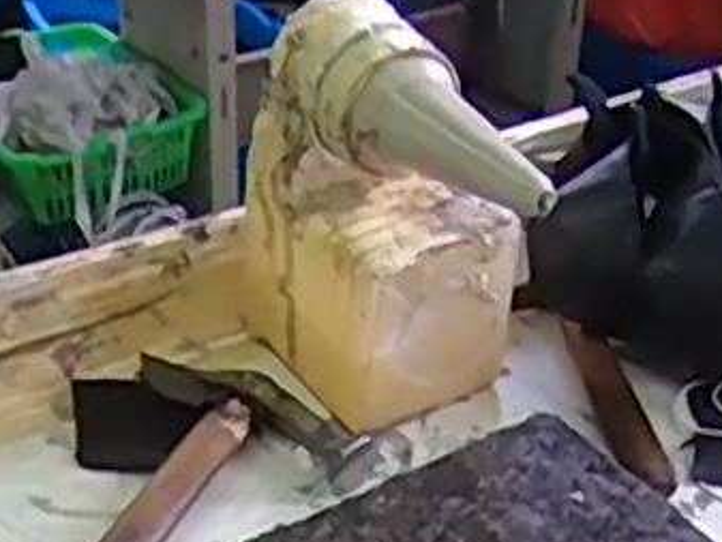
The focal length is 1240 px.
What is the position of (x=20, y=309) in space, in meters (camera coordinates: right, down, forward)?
(-0.186, 0.021, 0.677)

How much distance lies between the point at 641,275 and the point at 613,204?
4.3cm

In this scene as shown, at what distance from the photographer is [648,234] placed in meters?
0.693

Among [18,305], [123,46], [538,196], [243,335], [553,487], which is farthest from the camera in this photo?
[123,46]

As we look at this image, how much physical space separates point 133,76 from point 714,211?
166.0cm

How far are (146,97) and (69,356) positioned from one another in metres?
1.532

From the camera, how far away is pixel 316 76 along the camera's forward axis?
636 millimetres

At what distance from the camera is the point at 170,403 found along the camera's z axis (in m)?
0.689

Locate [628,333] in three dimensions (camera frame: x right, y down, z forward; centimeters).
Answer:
(15.3, 3.5, 70.8)

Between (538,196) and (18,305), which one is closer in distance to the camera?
(538,196)

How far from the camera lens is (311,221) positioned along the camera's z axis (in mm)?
650

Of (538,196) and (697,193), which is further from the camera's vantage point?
(697,193)

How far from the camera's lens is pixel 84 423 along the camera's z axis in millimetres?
678

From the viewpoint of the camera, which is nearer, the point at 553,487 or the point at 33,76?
the point at 553,487

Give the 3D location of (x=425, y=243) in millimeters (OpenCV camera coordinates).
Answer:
(33, -14, 633)

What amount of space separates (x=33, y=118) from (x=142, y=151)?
0.191m

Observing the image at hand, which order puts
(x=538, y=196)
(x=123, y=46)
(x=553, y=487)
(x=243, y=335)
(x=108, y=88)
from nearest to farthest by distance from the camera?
(x=538, y=196)
(x=553, y=487)
(x=243, y=335)
(x=108, y=88)
(x=123, y=46)

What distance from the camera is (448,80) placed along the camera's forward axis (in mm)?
629

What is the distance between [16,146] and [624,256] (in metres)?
1.591

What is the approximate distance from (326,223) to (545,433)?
158mm

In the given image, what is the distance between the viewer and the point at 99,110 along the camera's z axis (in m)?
2.150

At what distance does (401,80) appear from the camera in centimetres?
61.3

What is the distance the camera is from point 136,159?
2154 mm
